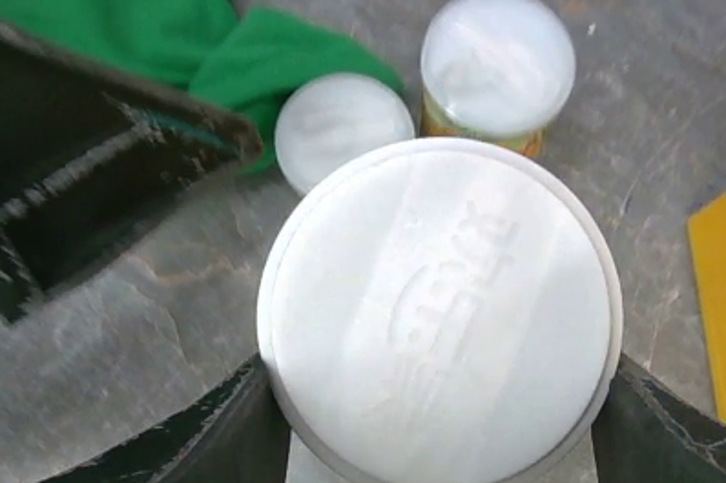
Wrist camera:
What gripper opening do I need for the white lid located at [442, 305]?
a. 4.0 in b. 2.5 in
b
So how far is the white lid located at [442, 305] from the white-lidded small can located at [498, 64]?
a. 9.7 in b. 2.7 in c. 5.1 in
a
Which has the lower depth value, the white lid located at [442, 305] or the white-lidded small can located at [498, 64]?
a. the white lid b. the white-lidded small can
a
